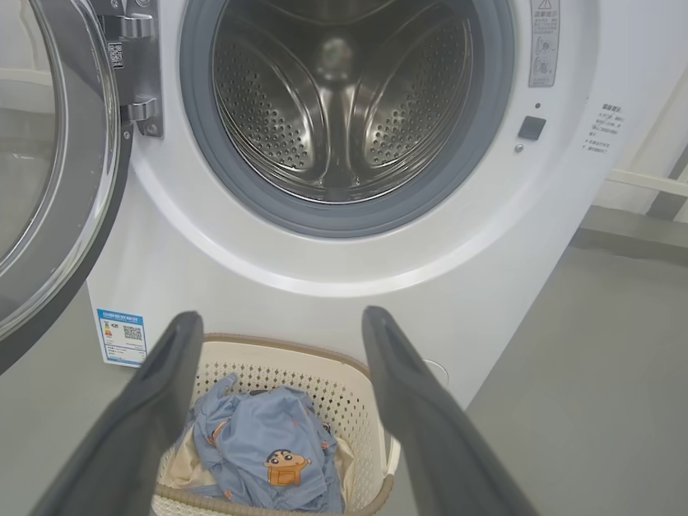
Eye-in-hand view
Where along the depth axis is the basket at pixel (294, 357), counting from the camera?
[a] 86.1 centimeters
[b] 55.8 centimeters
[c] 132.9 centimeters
[b] 55.8 centimeters
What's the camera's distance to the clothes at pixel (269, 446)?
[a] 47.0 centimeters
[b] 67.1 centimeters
[a] 47.0 centimeters
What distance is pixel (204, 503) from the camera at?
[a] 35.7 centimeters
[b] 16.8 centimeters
[a] 35.7 centimeters
